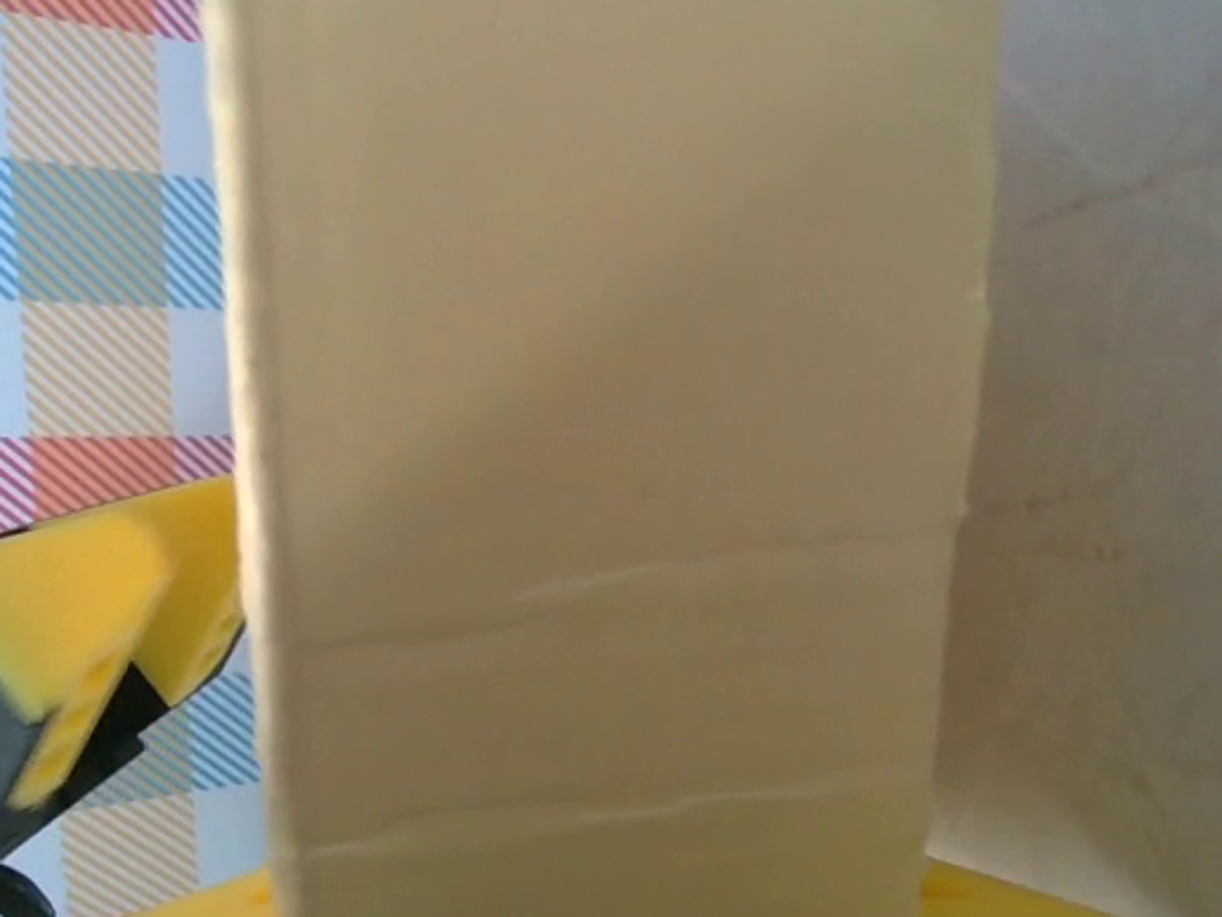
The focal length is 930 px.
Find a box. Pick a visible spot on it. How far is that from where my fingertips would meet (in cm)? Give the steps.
Where the fingertips would meet: pixel (604, 887), depth ≈ 9.3 cm
Box: pixel (601, 488), depth ≈ 6.0 cm
Ahead = object depth - fingertip depth = 6.0 - 9.3 = -3.3 cm
Right of the fingertips ≈ -0.1 cm
Down from the fingertips ≈ -3.8 cm
Straight-line distance = √(ahead² + right² + down²) = √((-3.3)² + (-0.1)² + (-3.8)²) = 5.0 cm
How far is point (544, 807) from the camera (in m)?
0.063
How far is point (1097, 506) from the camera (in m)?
0.097
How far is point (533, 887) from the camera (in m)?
0.064
